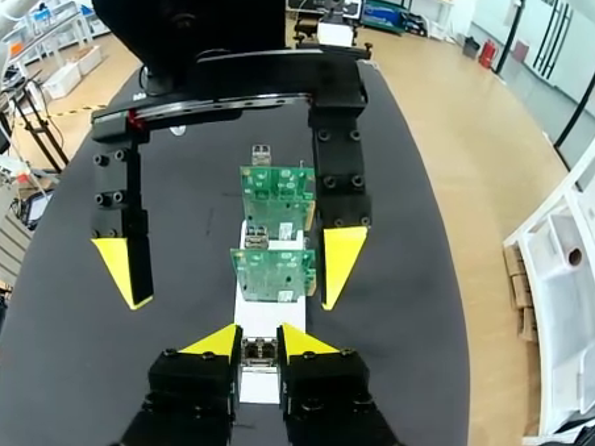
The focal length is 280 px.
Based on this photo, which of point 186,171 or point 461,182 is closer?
point 186,171

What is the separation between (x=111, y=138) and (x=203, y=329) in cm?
23.9

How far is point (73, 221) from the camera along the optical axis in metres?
0.344

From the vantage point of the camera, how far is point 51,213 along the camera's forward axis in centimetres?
34.7

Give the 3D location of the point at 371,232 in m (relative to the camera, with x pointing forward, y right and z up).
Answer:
(0.373, 0.102, -0.012)

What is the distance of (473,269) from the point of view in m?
1.179

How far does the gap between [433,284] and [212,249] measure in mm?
294

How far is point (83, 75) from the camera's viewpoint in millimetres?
2111

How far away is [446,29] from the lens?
2.967 metres

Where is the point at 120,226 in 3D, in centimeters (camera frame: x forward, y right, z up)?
(10.9, -8.1, -0.2)

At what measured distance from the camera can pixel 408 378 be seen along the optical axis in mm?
268

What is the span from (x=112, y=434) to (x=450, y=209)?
1.600 m

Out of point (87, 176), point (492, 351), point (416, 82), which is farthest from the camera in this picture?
point (416, 82)

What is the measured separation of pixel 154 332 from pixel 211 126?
1.192ft

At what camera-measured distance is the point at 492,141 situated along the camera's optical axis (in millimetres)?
1778

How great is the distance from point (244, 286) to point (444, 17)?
465.6 centimetres

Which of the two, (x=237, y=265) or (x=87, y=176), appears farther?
(x=87, y=176)

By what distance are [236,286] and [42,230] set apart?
36.6 centimetres

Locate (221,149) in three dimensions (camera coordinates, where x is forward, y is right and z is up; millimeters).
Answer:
(440, -124, 123)

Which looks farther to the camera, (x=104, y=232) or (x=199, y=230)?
(x=199, y=230)

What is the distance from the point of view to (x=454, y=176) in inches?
59.05

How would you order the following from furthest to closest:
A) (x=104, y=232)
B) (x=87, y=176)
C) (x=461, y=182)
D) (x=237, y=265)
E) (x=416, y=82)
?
1. (x=416, y=82)
2. (x=461, y=182)
3. (x=87, y=176)
4. (x=237, y=265)
5. (x=104, y=232)

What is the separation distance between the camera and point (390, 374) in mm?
271
